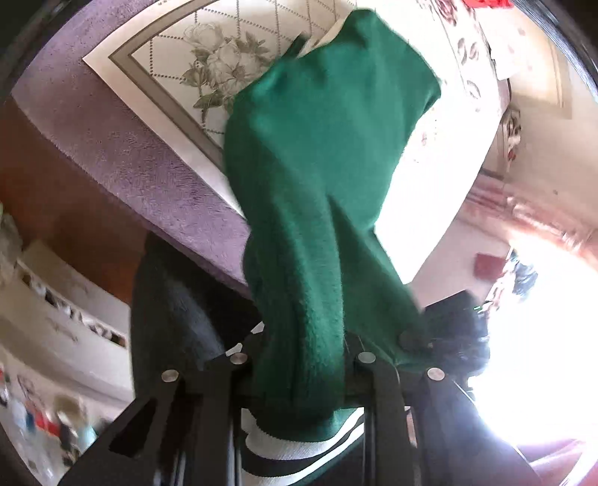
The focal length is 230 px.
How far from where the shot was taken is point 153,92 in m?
0.17

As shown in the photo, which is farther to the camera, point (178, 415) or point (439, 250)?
point (439, 250)

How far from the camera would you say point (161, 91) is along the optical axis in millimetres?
173

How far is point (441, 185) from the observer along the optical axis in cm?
60.6

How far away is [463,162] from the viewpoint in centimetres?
63.3

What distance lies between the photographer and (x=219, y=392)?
0.198 feet

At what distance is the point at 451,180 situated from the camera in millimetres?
629

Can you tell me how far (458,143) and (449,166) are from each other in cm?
9.9

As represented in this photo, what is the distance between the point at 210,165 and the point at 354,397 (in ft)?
0.90

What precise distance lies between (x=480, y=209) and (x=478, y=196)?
0.450ft

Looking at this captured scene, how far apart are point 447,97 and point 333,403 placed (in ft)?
2.44

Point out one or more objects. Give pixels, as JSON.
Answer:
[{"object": "green garment", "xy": [321, 179]}]

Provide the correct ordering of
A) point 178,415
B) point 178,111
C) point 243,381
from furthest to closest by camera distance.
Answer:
point 178,111 → point 243,381 → point 178,415

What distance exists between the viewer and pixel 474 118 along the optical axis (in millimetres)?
576

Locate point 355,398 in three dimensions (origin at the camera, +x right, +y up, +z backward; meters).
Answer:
(0.019, -0.051, -0.068)

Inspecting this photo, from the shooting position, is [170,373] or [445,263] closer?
[170,373]

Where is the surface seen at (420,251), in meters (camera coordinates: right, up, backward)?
(0.399, 0.011, -0.702)

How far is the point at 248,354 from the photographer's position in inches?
3.26
